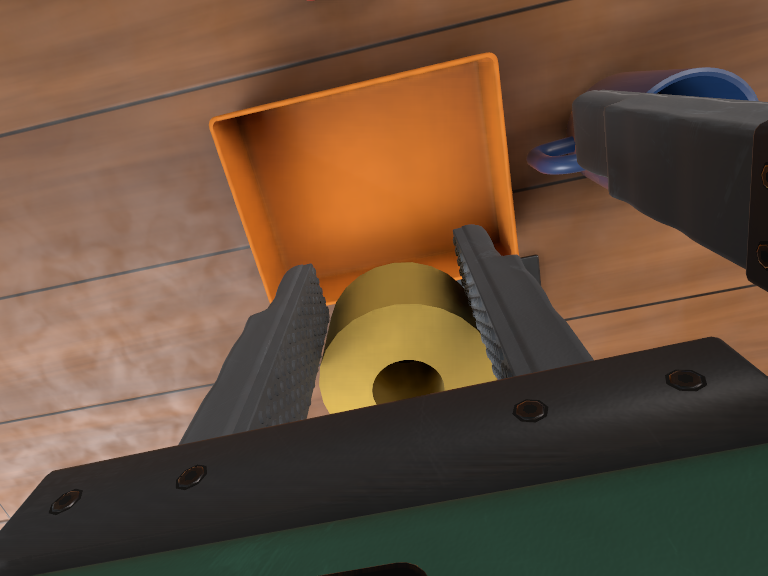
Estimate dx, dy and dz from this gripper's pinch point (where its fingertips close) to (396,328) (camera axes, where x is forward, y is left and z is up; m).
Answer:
(-0.033, -0.002, -0.018)

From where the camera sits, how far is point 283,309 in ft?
0.486

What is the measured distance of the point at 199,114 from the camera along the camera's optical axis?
13.68 inches

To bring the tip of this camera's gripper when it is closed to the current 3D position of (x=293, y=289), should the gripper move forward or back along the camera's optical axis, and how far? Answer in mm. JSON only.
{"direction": "back", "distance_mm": 23}

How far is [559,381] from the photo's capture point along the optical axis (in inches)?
2.78

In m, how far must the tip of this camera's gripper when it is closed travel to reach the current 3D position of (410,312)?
0.037

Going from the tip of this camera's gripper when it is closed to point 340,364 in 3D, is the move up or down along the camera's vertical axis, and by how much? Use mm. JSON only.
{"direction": "down", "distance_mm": 30}

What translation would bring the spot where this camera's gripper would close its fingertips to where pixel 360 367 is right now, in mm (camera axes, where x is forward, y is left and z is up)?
(-28, 9, -31)

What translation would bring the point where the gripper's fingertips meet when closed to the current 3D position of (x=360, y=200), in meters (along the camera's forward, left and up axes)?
(0.184, 0.020, 0.062)

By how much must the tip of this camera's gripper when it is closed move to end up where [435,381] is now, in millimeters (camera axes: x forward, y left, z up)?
(-12, -17, -39)

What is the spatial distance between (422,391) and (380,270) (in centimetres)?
4.7

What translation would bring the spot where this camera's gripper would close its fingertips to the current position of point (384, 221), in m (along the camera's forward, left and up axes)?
(0.191, 0.001, 0.047)

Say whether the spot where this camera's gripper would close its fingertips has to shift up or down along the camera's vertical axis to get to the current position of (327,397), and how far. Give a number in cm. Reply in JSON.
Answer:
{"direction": "down", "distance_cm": 4.3}

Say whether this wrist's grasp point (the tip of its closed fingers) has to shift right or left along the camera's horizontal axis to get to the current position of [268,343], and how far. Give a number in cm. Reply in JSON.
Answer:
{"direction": "left", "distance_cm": 3.3}

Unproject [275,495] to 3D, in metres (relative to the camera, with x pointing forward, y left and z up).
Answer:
(0.064, 0.014, -0.028)

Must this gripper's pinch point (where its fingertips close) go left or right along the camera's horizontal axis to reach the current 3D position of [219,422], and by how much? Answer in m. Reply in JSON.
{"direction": "left", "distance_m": 0.036}

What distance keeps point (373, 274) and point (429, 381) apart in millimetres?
45

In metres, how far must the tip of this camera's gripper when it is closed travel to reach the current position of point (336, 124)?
0.200

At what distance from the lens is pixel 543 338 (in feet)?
0.326

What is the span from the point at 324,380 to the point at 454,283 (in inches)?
2.36
